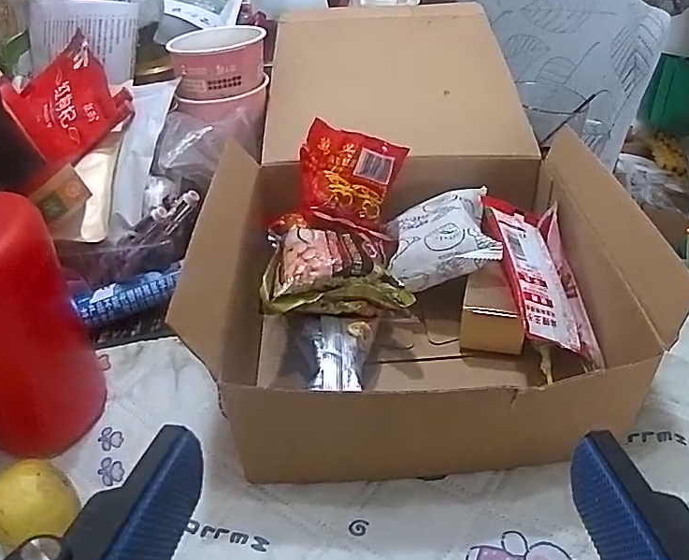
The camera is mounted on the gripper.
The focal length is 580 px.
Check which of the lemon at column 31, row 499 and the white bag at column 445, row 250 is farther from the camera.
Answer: It's the white bag.
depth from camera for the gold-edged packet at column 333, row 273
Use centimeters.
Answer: It's about 36.0 centimeters away.
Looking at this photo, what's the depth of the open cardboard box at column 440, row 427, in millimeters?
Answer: 278 millimeters.
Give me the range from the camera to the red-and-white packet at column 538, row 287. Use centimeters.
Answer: Its depth is about 37.3 centimeters.
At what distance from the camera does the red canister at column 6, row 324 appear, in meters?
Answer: The depth is 0.274 meters.
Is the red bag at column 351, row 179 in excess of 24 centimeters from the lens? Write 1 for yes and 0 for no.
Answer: 1
